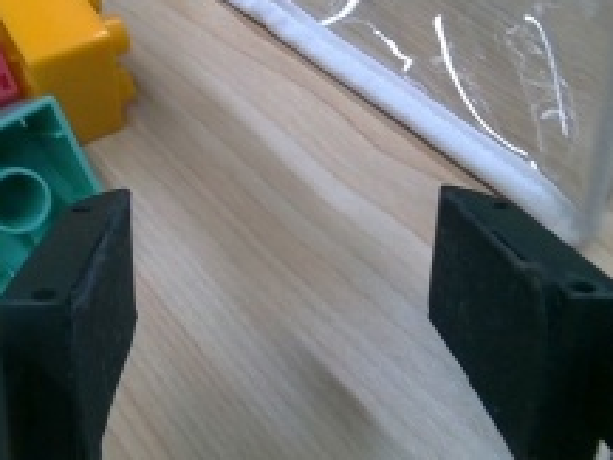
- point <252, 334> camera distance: 132 mm
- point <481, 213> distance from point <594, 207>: 73 mm
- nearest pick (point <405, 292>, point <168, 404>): point <168, 404>
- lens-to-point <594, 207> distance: 149 mm
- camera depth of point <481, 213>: 89 mm
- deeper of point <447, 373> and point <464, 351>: point <447, 373>
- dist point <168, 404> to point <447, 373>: 58 mm
